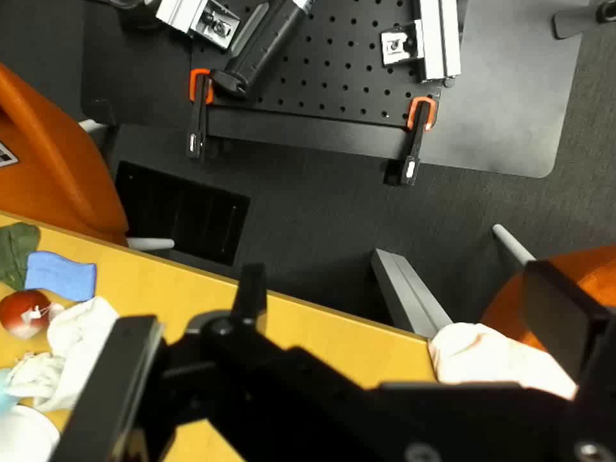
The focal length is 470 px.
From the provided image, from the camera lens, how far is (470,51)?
712 mm

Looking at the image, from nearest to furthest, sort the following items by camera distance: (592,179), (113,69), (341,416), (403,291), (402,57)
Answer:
(341,416) → (402,57) → (113,69) → (403,291) → (592,179)

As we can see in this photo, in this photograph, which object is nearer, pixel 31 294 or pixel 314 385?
pixel 314 385

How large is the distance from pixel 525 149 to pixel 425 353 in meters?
0.370

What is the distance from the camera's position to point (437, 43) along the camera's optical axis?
0.666 metres

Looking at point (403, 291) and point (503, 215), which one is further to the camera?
point (503, 215)

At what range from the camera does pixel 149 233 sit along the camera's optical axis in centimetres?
156.1

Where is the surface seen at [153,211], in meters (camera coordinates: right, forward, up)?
(-0.508, 1.552, 0.064)

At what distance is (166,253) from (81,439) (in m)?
1.556

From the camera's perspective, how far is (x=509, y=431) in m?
0.085

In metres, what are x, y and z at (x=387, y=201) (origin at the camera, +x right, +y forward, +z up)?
(0.256, 1.506, 0.096)

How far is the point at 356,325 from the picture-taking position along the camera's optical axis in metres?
0.799

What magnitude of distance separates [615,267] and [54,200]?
114.9 centimetres

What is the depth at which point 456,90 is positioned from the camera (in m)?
0.723

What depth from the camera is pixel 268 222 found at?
153.9cm

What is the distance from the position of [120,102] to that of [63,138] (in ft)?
0.717

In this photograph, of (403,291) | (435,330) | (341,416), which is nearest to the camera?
(341,416)

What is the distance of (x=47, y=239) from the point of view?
2.632ft

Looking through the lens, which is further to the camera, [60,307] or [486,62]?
[60,307]

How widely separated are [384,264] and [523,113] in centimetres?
69.4

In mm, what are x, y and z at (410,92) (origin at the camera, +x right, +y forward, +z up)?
(154, 707, 209)

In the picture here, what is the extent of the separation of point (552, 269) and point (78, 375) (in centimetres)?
79.2

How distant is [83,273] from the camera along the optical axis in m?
0.796
